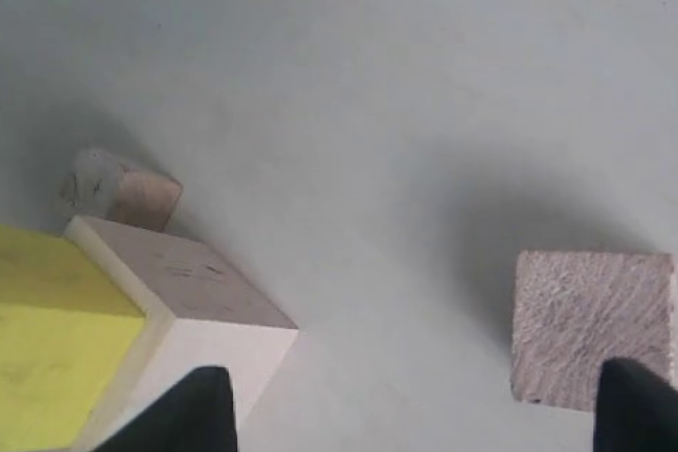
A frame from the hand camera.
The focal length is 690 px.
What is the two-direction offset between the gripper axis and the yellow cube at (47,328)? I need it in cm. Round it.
left by 12 centimeters; down by 4 centimeters
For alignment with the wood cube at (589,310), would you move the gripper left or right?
right
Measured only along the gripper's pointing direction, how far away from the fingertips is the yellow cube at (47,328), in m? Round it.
0.11 meters
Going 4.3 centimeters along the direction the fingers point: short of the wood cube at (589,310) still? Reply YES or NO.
YES
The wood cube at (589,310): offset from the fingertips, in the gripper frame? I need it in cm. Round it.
right by 6 centimeters; down by 3 centimeters; forward by 9 centimeters
